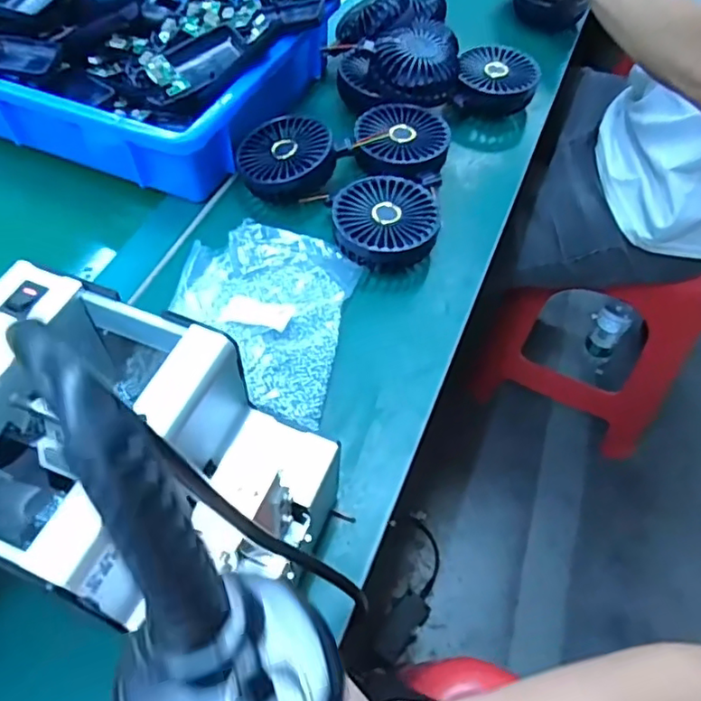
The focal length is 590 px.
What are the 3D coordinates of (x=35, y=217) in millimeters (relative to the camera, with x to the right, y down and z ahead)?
(-374, -158, 706)

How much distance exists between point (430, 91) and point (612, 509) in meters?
0.880

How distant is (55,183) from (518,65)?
548mm

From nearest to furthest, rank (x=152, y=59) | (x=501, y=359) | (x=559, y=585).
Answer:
(x=152, y=59), (x=559, y=585), (x=501, y=359)

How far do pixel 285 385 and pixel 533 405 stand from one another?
879mm

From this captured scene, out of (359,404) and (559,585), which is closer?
(359,404)

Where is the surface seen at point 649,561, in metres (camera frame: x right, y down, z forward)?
(0.550, 0.388, 1.094)

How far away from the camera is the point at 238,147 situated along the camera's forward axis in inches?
21.11

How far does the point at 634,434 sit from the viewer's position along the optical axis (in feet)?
3.742

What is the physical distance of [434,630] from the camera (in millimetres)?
1039

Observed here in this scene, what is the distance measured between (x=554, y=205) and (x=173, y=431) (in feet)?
2.324

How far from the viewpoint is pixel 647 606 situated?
3.460 feet

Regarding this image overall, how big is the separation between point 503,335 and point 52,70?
863mm

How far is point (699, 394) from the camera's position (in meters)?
1.223

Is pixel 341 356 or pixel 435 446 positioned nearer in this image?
pixel 341 356

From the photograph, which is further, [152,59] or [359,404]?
[152,59]

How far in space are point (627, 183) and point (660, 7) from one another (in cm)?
25.4

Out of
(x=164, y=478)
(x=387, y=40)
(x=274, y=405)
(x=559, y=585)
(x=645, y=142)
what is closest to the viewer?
(x=164, y=478)

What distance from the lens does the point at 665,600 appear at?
1063mm

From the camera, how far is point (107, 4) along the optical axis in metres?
0.572

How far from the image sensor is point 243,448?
0.304 m

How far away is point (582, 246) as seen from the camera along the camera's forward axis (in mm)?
799

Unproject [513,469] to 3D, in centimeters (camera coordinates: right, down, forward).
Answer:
(32.4, 23.6, 118.1)
